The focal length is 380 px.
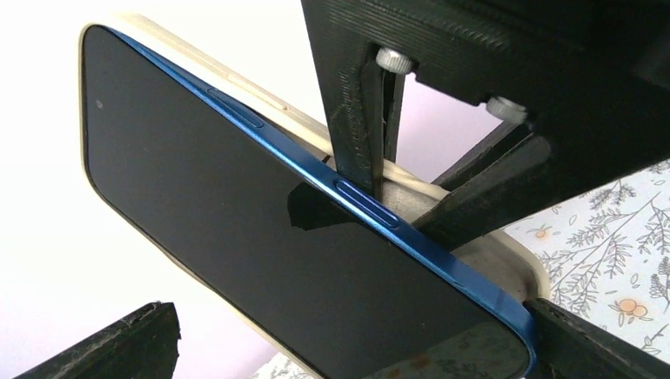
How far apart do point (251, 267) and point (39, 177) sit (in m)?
0.36

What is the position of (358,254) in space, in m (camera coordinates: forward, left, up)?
(0.094, -0.006, -0.016)

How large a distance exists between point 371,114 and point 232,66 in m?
0.32

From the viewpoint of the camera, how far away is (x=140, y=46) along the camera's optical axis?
0.319 feet

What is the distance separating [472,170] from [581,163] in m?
0.04

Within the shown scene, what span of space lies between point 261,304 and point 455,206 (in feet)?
0.24

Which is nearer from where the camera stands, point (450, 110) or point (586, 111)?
point (586, 111)

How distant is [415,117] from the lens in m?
0.42

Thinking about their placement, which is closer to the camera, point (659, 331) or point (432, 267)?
point (432, 267)

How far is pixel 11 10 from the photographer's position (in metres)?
0.31

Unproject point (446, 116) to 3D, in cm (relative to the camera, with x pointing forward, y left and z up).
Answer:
(42.7, -12.7, 8.4)

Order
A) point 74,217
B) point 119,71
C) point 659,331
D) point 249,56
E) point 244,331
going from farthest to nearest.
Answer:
point 244,331 → point 74,217 → point 249,56 → point 659,331 → point 119,71

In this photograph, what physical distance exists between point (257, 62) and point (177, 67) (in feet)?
0.94

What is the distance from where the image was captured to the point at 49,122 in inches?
13.74

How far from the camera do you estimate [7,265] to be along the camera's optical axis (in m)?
0.39

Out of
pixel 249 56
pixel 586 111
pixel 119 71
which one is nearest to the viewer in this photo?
pixel 586 111

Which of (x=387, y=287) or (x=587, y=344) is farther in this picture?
(x=387, y=287)

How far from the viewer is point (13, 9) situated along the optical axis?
1.024 feet

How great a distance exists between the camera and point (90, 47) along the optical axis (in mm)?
105

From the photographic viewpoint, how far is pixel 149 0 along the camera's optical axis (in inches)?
13.00

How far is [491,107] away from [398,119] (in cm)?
4.4

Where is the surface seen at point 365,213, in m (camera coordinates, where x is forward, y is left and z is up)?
(0.088, -0.007, -0.006)

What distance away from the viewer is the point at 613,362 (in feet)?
0.20
